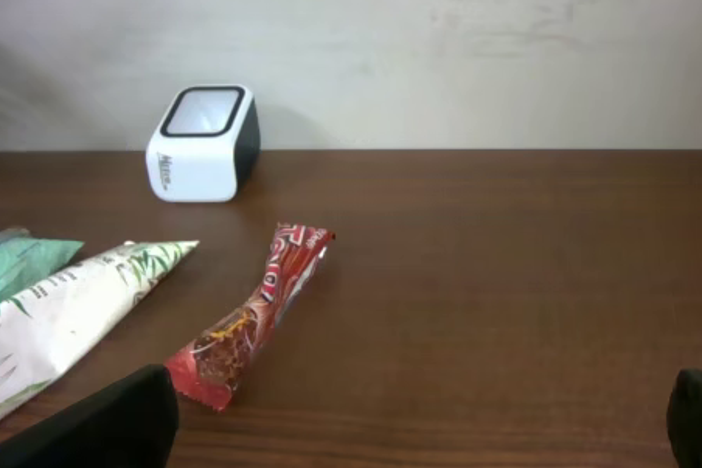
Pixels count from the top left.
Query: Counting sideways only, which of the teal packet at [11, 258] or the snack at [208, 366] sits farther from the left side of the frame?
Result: the snack
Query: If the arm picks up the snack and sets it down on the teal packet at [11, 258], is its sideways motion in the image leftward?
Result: yes
